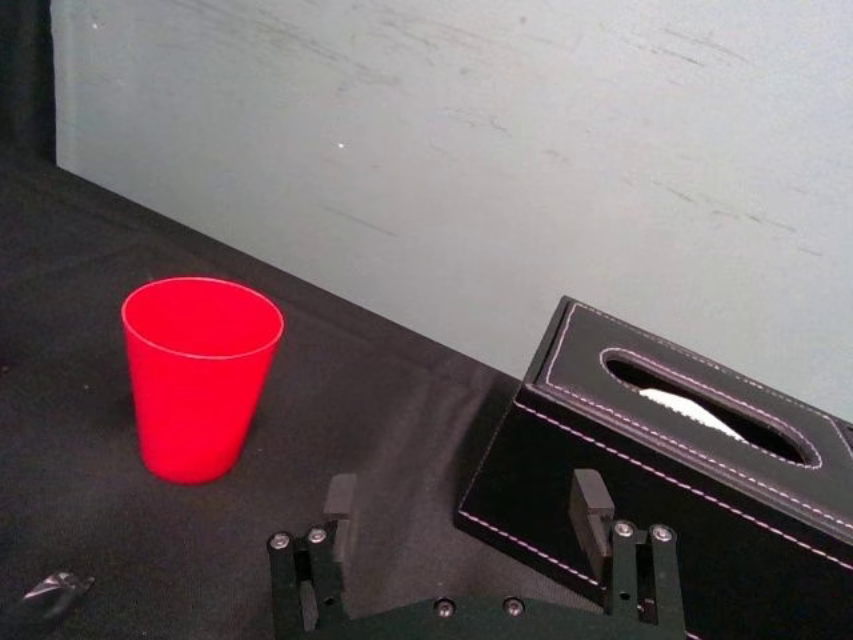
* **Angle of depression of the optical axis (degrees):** 28
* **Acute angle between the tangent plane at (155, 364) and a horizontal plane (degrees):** 83
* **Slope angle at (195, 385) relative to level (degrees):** 84
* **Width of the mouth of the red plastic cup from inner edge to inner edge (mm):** 62
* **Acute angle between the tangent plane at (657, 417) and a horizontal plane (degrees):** 1
